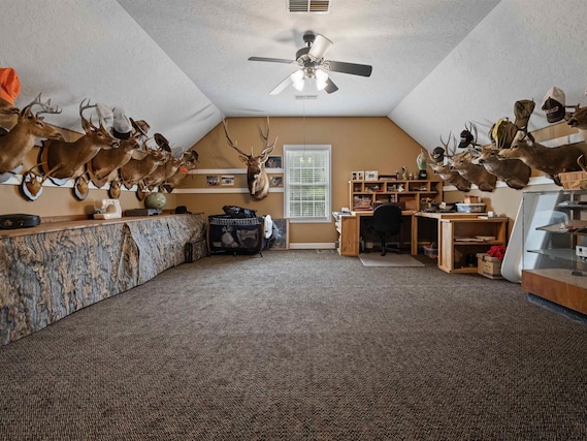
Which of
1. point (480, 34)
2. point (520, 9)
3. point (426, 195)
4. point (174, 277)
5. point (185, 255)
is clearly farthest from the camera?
point (426, 195)

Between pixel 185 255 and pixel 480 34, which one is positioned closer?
pixel 480 34

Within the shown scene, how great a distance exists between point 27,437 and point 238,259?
14.0ft

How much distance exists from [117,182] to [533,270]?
18.6ft

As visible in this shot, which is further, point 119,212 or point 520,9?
point 119,212

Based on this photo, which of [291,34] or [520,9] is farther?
[291,34]

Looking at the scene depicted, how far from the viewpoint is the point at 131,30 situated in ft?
10.8

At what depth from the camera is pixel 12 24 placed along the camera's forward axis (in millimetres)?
2531

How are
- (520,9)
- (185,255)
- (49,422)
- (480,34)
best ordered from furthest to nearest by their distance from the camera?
(185,255)
(480,34)
(520,9)
(49,422)

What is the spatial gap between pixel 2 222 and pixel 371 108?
5.83 m

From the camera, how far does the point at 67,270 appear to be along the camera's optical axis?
2909 millimetres

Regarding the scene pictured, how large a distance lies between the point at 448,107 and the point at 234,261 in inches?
173

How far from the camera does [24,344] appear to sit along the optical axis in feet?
7.67

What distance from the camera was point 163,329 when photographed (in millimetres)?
2561

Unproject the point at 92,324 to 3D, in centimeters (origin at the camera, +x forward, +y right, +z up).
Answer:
(270, -172, -89)

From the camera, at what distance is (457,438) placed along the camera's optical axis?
50.8 inches

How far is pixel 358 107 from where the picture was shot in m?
6.10

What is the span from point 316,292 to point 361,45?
303 centimetres

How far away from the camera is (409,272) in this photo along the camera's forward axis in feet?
14.7

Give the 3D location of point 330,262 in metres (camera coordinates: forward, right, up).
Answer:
(5.28, 0.66, -0.74)

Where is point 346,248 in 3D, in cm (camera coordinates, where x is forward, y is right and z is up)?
(595, 104, -55)

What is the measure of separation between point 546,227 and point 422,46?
2.53 meters

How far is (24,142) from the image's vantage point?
118 inches
